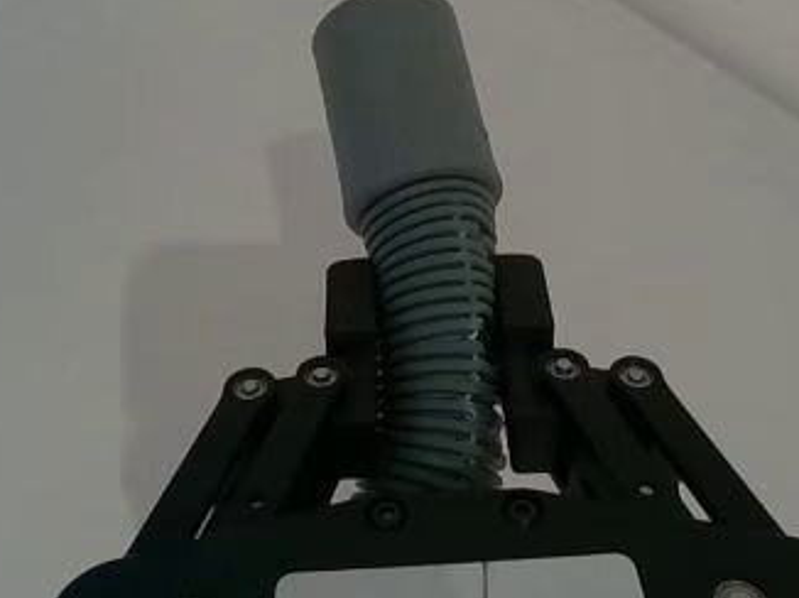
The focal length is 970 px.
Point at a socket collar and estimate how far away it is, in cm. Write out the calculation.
Pixel: (403, 104)
Opposite edges: (328, 117), (474, 87)
Size in the image = √((474 - 328)² + (117 - 87)²) = 149 px
Actual size ≈ 2.7 cm
Distance from the camera = focal length × actual size / size in the image = 970 × 2.7 / 149 = 17.6 cm
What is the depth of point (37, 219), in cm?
25.8
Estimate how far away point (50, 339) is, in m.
0.238
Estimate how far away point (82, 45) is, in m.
0.295
